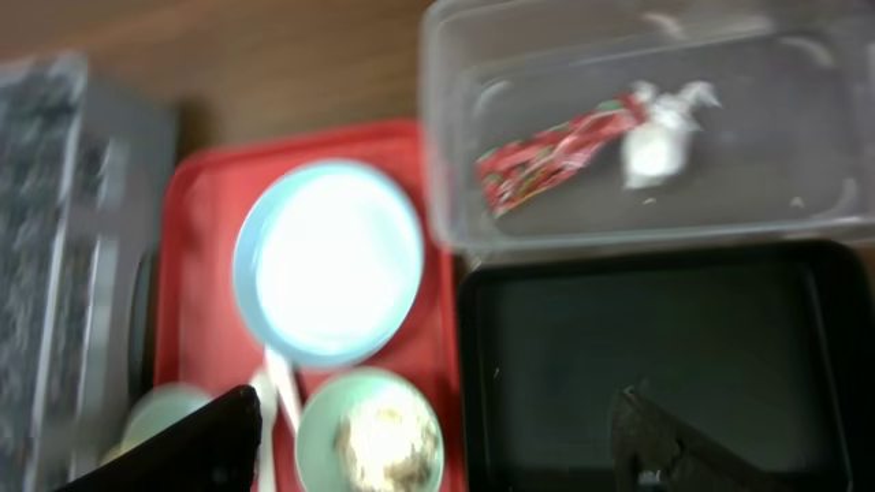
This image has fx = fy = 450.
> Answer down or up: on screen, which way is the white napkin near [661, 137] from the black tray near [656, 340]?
up
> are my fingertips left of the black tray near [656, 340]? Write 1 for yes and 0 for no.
1
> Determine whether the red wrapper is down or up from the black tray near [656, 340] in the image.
up
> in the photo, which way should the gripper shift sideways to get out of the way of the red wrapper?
left
